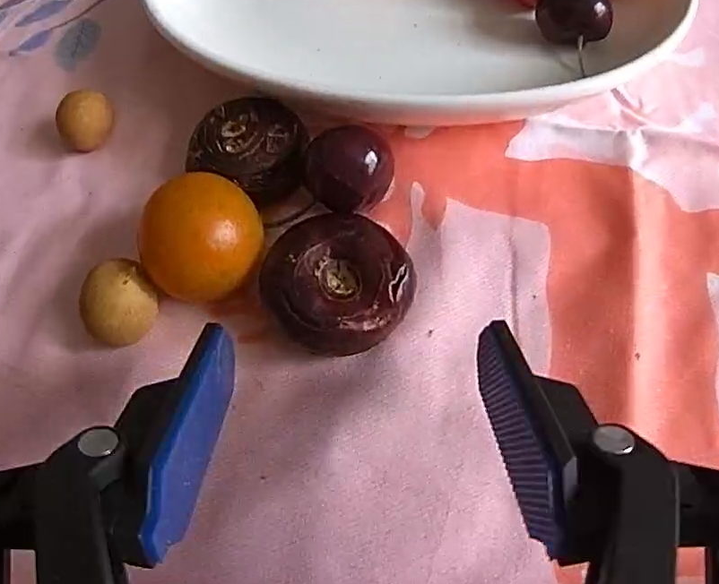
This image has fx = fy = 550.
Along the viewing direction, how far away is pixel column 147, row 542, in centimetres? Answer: About 6.9 cm
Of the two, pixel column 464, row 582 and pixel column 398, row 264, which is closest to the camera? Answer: Pixel column 464, row 582
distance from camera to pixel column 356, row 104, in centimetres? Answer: About 15.0 cm
